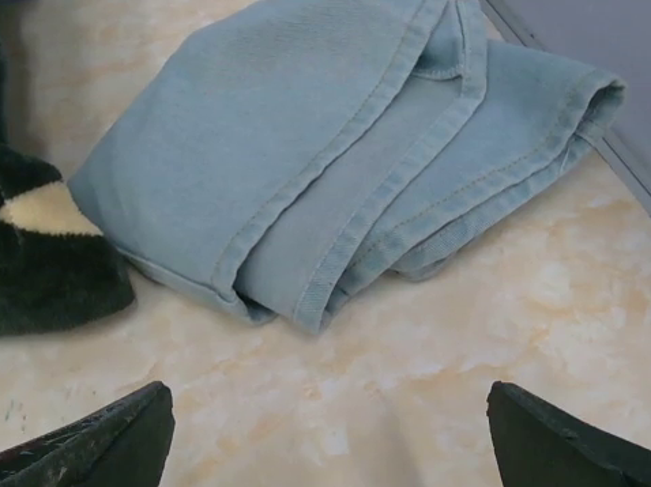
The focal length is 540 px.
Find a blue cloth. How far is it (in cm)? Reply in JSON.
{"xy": [330, 140], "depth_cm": 28.4}
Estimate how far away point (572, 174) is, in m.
0.316
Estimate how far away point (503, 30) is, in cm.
41.8
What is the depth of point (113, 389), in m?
0.265
